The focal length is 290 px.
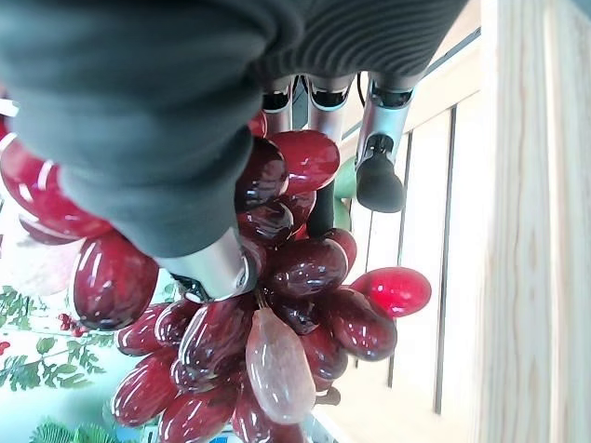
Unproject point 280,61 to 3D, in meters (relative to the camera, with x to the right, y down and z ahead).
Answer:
(-0.003, -0.036, 0.068)

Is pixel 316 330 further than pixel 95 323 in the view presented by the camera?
Yes

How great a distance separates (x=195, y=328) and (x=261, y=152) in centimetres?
6.4

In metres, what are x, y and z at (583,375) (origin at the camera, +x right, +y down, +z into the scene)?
(0.132, 0.071, 0.136)

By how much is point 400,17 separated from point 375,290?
0.316ft

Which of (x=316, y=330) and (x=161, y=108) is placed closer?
(x=161, y=108)

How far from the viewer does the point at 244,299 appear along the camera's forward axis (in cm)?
10.6

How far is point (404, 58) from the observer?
0.084 m

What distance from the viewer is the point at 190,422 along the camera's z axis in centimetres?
10.4

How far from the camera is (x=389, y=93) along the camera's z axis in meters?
0.111

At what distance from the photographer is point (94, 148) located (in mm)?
46

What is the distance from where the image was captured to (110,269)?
0.083m

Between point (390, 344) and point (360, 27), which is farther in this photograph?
point (390, 344)

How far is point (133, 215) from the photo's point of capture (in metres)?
0.057

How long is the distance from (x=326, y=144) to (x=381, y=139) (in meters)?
0.027

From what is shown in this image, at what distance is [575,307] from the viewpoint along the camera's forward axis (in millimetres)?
139

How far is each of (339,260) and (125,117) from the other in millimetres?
88

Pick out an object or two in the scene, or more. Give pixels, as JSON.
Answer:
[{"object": "grapes", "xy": [268, 305]}]
